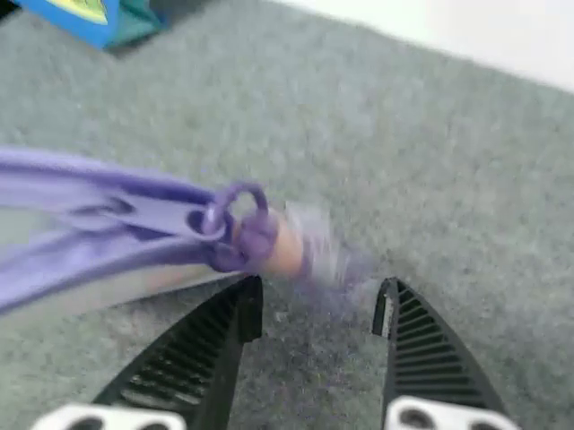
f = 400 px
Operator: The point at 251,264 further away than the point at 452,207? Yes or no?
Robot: No
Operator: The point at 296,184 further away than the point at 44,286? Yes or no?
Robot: Yes
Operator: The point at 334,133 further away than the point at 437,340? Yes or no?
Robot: Yes
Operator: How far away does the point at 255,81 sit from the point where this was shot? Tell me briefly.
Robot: Roughly 14.5 inches.
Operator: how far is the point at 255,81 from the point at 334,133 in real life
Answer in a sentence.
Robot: The distance is about 3.8 inches.
